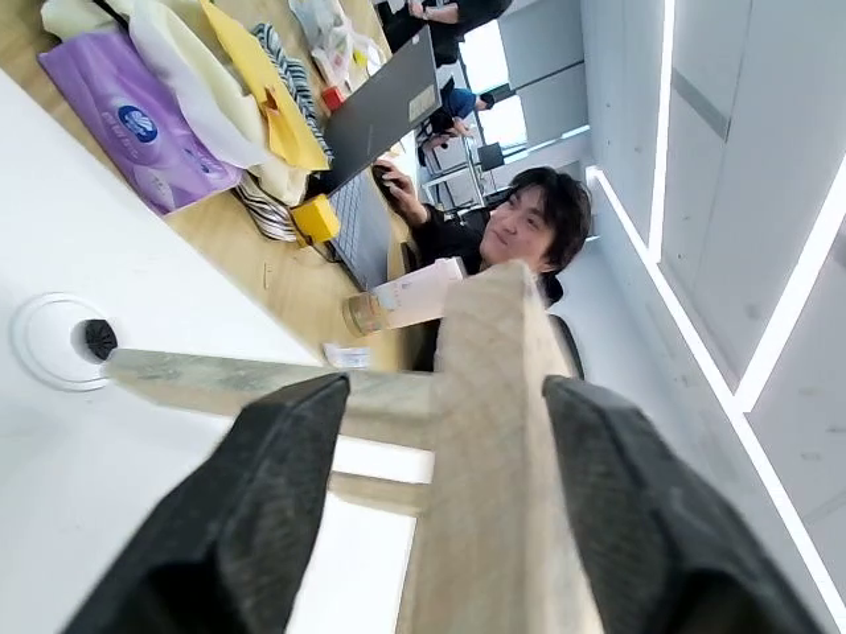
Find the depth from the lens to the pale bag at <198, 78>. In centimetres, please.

Depth: 30.2 centimetres.

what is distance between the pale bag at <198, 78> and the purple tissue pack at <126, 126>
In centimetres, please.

That's roughly 6.5 centimetres.

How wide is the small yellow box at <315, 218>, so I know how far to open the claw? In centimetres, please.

It measures about 5.0 centimetres.

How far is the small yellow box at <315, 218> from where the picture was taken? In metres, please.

It's about 0.497 metres away.

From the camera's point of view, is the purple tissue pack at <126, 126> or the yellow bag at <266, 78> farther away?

The yellow bag is farther.

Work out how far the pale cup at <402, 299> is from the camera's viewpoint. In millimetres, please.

I'd estimate 578 millimetres.

